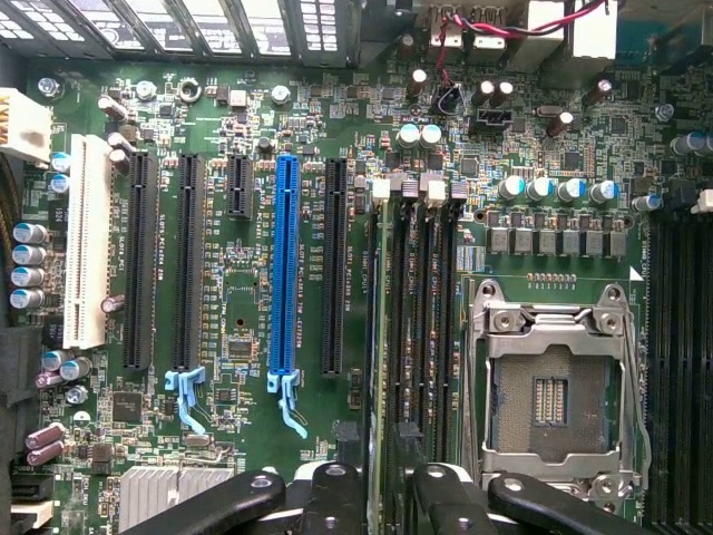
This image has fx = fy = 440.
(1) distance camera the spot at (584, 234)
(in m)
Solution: 0.188 m or so.
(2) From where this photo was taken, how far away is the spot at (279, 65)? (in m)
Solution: Around 0.192 m.
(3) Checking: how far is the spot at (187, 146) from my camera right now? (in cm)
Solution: I'd estimate 19.0 cm.
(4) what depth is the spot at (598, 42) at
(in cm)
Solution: Approximately 16.5 cm.
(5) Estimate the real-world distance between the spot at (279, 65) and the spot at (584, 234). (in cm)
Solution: ~15.2 cm
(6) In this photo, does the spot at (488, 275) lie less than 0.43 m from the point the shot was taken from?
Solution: Yes.
